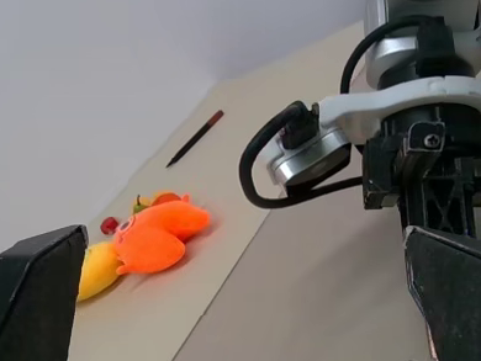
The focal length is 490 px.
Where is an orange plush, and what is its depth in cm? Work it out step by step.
Position in the image: (151, 240)
Edge pixels: (116, 251), (208, 221)
Apparent size = √((208 - 116)² + (251 - 221)²) = 97 px
Actual size ≈ 10.2 cm
Depth = focal length · actual size / apparent size = 490 · 10.2 / 97 = 51.5 cm
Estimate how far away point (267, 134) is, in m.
0.239
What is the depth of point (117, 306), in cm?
49.0
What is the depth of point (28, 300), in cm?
7.2
